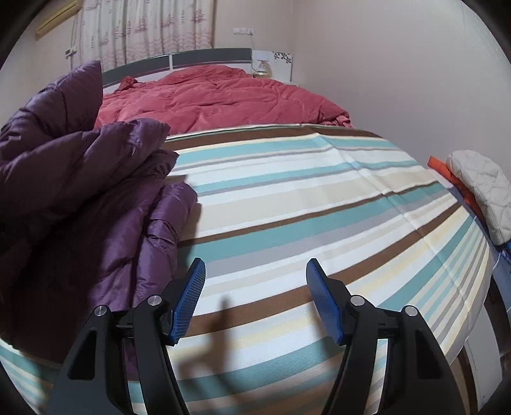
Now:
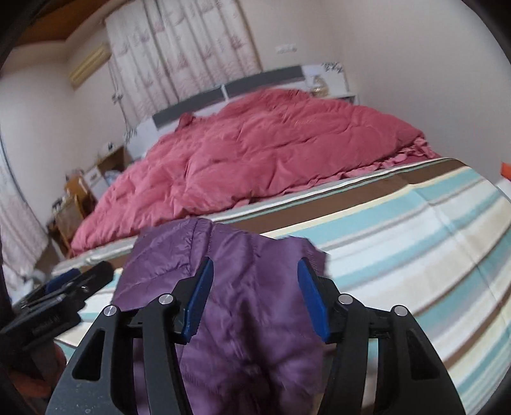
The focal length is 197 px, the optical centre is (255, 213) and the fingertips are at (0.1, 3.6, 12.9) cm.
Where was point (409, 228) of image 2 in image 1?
[309, 158]
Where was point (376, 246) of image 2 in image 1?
[270, 163]
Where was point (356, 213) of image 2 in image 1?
[258, 143]
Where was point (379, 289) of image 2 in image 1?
[265, 192]
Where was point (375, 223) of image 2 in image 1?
[274, 150]
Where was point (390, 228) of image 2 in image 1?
[288, 155]
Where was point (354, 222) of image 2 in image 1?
[253, 148]
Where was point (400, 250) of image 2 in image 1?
[295, 169]
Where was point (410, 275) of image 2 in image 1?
[304, 187]
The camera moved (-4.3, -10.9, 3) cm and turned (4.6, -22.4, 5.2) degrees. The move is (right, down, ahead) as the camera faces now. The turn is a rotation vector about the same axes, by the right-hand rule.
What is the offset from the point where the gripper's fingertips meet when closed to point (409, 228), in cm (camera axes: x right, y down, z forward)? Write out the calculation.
Match in image 1: (309, 158)
Lens distortion: too large to triangulate
Depth: about 24.1 cm
Right of the camera: about 24.4 cm
Down from the camera: about 2.5 cm
Offset = (right, down, depth) - fingertips = (24.4, 2.5, 24.1) - (0.1, 3.6, 12.9) = (24.3, -1.1, 11.2) cm
Between the fingers? no
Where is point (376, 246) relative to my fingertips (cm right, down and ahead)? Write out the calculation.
Match in image 1: (270, 163)
Lens distortion: too large to triangulate
Depth: about 24.5 cm
Right of the camera: about 17.5 cm
Down from the camera: about 4.8 cm
Offset = (right, down, depth) - fingertips = (17.5, 4.8, 24.5) - (0.1, 3.6, 12.9) = (17.4, 1.2, 11.6) cm
Between the fingers? no
